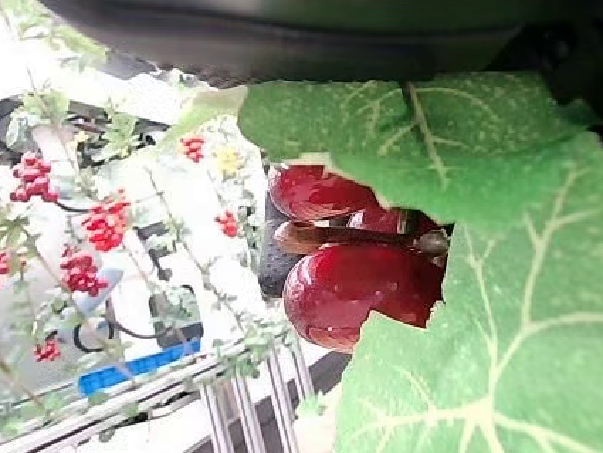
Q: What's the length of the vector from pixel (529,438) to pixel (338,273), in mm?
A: 53 millimetres
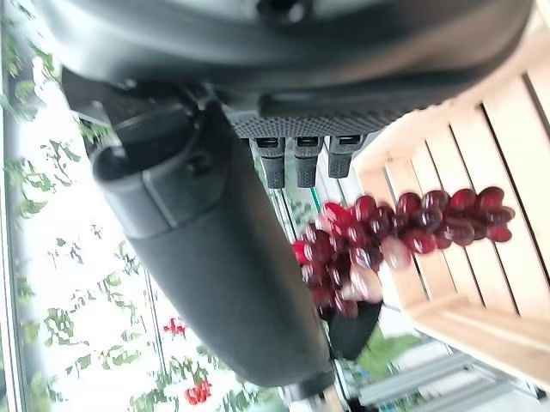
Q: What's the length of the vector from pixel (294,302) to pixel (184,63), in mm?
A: 68 millimetres
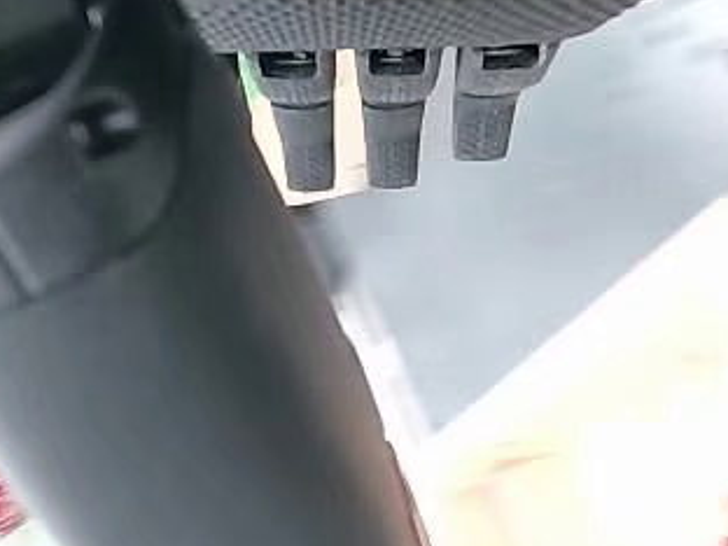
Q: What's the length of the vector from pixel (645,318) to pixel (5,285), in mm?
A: 286 millimetres
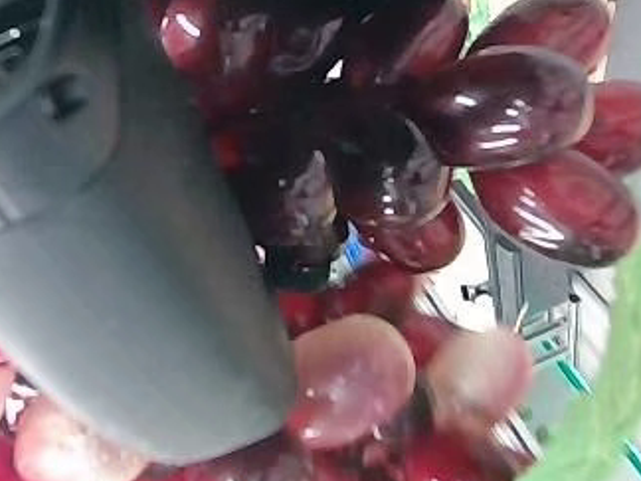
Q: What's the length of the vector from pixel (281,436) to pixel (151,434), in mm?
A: 24 millimetres
